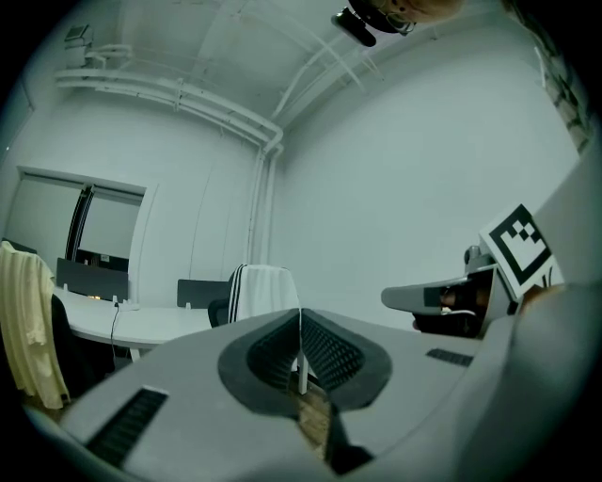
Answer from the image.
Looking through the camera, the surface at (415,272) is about 0.71 meters away.
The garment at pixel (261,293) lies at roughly 0.62 meters from the camera.
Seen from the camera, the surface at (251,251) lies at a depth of 1.55 meters.
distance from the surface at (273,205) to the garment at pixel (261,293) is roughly 1.44 meters
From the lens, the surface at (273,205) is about 1.85 meters away.
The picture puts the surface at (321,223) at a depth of 1.36 meters.
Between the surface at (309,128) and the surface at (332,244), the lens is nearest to the surface at (332,244).
